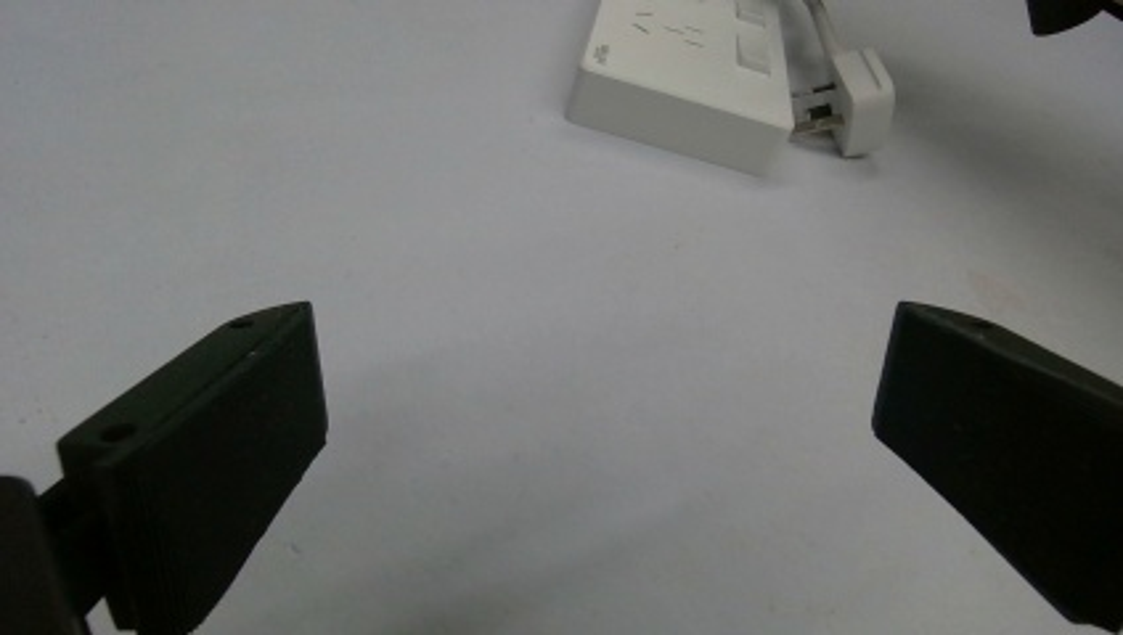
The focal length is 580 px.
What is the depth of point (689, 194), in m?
0.222
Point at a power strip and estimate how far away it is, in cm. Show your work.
Location: (684, 88)
Endpoints: (590, 38), (789, 94)
Span in pixels = sqrt((789 - 590)^2 + (94 - 38)^2) = 207 px
Actual span: about 8.4 cm
Depth = focal length * actual span / span in pixels = 580 * 8.4 / 207 = 23.5 cm
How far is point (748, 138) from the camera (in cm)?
22.7
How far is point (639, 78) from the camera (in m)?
0.219
